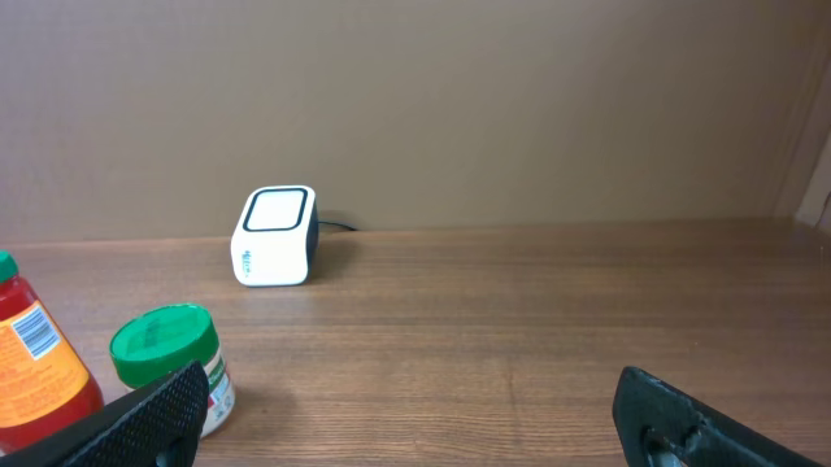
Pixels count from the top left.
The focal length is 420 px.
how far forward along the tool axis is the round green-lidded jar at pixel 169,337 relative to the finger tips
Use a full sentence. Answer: The gripper's remaining advance to be level with the round green-lidded jar at pixel 169,337 is 15.9 cm.
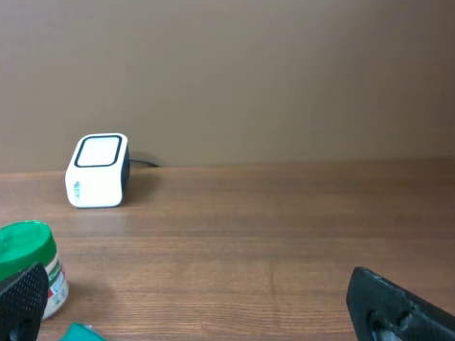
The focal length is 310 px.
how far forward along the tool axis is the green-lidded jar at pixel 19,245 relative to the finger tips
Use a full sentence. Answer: The gripper's remaining advance to be level with the green-lidded jar at pixel 19,245 is 15.9 cm.
